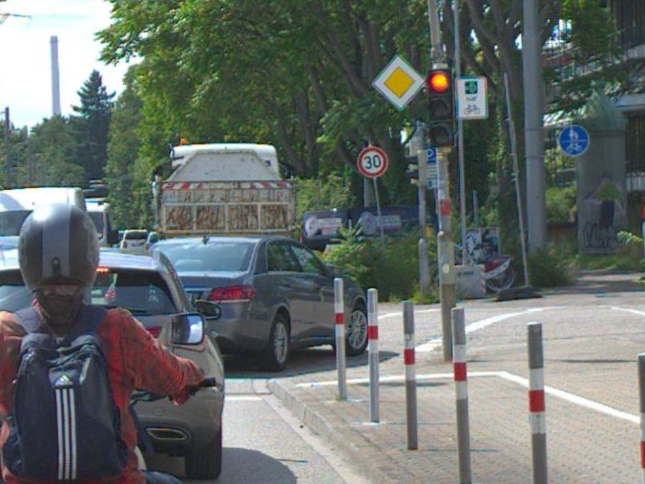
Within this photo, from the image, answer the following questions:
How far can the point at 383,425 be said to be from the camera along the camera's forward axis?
23.7 m

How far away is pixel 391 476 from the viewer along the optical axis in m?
20.3

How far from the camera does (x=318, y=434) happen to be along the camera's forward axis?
24506 millimetres

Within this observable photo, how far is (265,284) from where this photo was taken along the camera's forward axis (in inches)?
1351

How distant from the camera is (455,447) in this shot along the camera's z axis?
21.2m

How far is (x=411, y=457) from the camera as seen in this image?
20490 millimetres

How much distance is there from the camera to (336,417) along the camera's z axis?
26.6 metres
